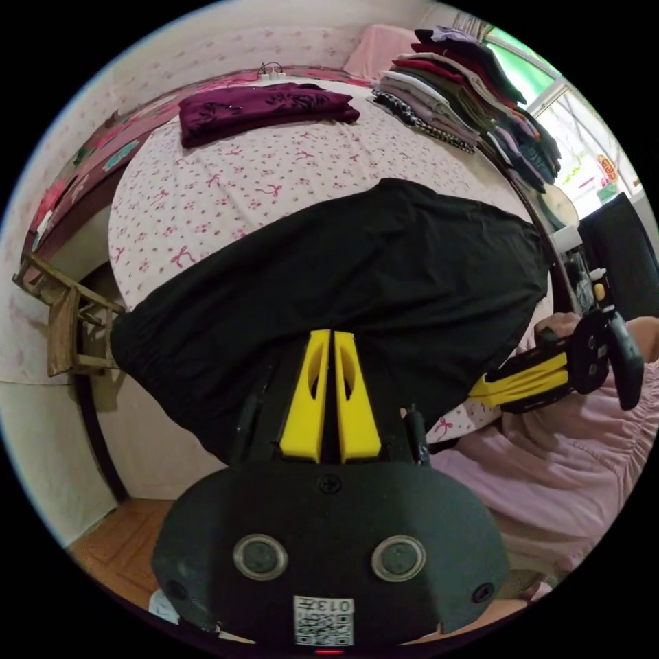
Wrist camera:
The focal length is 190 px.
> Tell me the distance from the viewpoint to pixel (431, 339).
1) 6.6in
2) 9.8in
2) 9.8in
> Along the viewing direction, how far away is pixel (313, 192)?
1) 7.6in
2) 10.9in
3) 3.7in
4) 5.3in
2) 10.9in
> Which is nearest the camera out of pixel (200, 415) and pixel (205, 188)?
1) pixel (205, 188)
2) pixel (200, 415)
2) pixel (200, 415)
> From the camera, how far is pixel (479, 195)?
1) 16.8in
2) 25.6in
1) 16.8in
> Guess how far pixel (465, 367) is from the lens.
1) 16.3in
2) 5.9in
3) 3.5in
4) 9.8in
4) 9.8in
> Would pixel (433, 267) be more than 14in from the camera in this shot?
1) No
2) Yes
1) No
